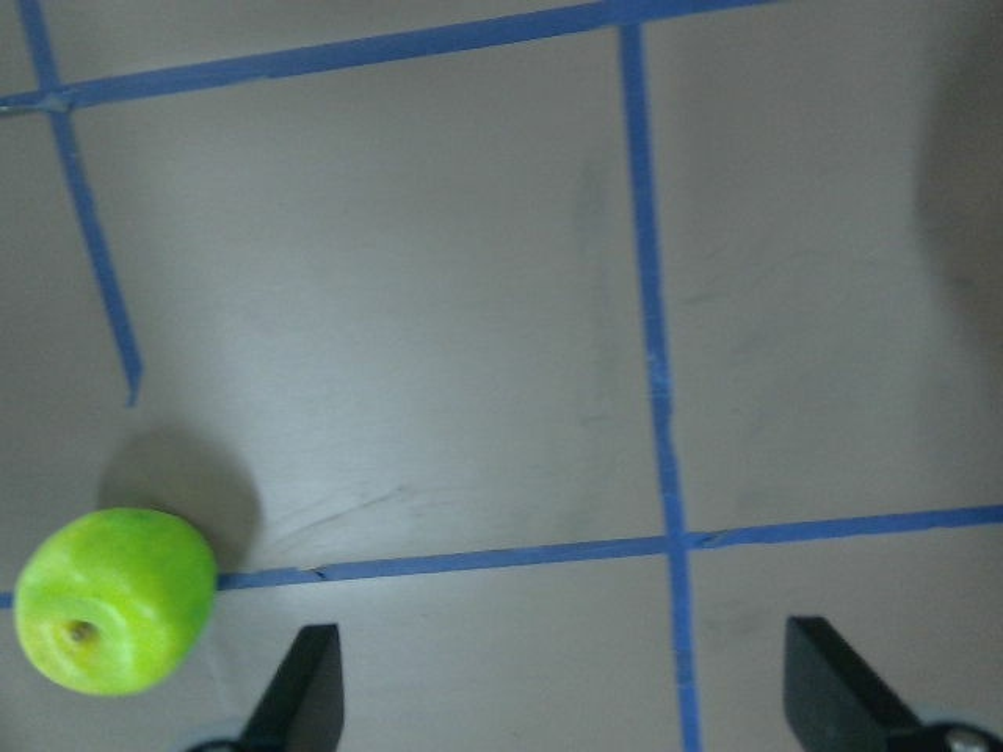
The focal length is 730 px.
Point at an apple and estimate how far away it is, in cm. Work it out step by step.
Pixel: (113, 596)
Endpoints: (115, 508), (115, 694)
Size in pixels = 694 - 508 = 186 px
True size: about 8.2 cm
Depth = focal length * true size / size in pixels = 730 * 8.2 / 186 = 32.2 cm
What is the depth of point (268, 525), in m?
0.365
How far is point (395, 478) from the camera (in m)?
0.352
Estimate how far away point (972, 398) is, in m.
0.324
